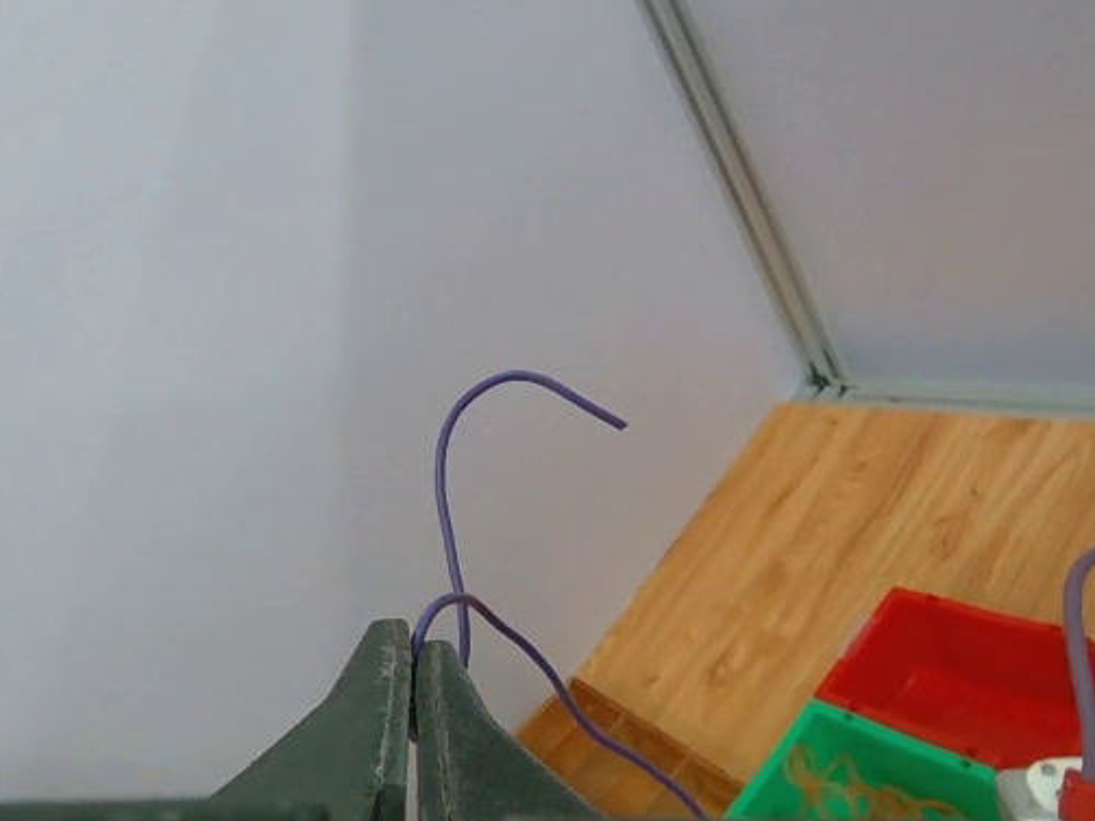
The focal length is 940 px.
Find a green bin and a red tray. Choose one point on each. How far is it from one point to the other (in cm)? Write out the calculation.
Green bin: pixel (847, 772), depth ≈ 71.8 cm
Red tray: pixel (950, 669), depth ≈ 75.7 cm
Difference across the image ≈ 12.5 cm
Depth difference = 75.7 − 71.8 = 3.9 cm
Total distance = √(difference across the image² + depth difference²) = √(12.5² + 3.9²) = 13.1 cm
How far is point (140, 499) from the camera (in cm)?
70.9
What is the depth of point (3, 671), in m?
0.675
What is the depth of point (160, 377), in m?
0.700
